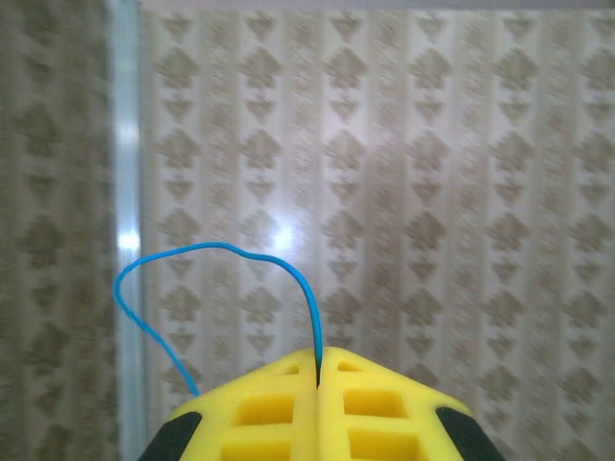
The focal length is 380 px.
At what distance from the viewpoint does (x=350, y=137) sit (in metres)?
0.631

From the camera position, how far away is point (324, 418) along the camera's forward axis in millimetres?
62

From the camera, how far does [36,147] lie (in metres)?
0.440

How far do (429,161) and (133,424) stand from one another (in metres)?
0.681

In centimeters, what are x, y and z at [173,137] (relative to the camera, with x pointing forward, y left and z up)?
(63.4, 23.3, 15.9)

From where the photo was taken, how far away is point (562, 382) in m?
0.656

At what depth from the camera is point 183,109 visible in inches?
24.80

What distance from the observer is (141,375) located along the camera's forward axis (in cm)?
64.5

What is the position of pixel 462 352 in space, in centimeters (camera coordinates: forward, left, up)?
(65.8, -26.8, -21.5)

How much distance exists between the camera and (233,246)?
640 millimetres

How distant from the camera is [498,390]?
2.168 feet

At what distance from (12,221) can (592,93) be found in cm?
84.6

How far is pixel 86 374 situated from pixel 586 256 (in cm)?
82.6

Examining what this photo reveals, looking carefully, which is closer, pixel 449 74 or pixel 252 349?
pixel 449 74

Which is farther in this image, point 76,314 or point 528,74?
point 528,74

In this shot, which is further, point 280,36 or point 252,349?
point 252,349

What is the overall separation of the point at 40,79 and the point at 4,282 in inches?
9.55
